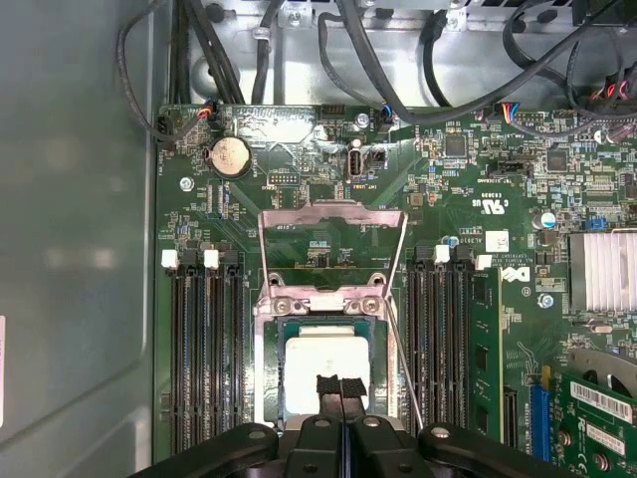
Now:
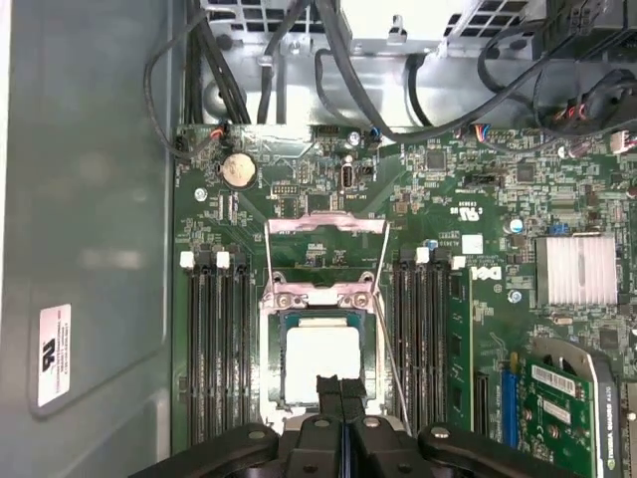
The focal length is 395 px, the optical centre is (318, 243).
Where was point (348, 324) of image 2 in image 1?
[356, 333]
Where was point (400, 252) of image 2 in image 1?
[416, 250]
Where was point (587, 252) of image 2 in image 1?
[630, 250]
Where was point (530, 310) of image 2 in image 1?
[562, 316]
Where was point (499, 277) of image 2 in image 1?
[527, 279]
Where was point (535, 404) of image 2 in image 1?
[576, 428]
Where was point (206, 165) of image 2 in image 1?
[193, 151]
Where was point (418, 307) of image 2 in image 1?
[436, 313]
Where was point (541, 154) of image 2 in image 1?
[575, 139]
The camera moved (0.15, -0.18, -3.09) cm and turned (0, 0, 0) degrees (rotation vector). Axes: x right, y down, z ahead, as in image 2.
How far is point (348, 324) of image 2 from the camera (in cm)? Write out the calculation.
In image 1: (356, 333)
Lens distortion: small
Without the rotation = (356, 333) rotated by (0, 0, 0) degrees = (356, 333)
Parallax in y = 333 - 324 = 9 px, too small to triangulate
Depth by eye ≈ 23.7 cm
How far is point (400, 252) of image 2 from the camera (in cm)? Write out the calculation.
In image 1: (416, 250)
Lens distortion: small
Without the rotation = (416, 250) rotated by (0, 0, 0) degrees = (416, 250)
Parallax in x = 416 - 400 = 16 px
Pixels from centre = 416 - 318 = 98 px
Depth = (focal length · move right - pixels from centre · move ahead) / parallax = (395 · 0.15 - 98 · (-3.09)) / 16 = (59.25 - (-302.82)) / 16 = 362.07 / 16 = 22.6 cm
